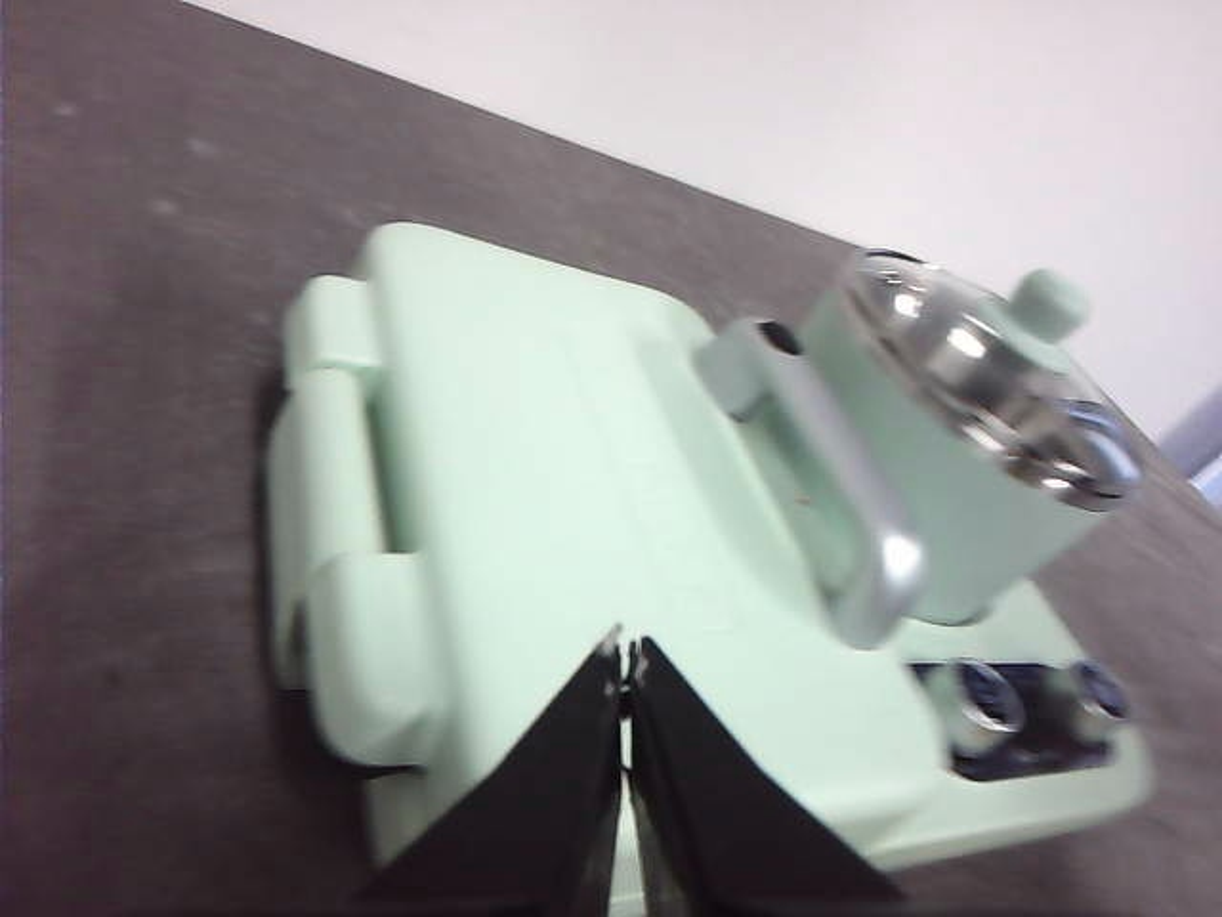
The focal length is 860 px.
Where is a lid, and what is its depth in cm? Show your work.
Location: (982, 358)
Opposite edges: (878, 251), (1131, 451)
Span in pixels = √((1131 - 878)² + (451 - 251)²) = 323 px
Real span ≈ 14.2 cm
Depth = focal length × real span / span in pixels = 860 × 14.2 / 323 = 37.8 cm
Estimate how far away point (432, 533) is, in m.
0.242
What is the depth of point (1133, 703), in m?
0.539
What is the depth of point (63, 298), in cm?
35.0
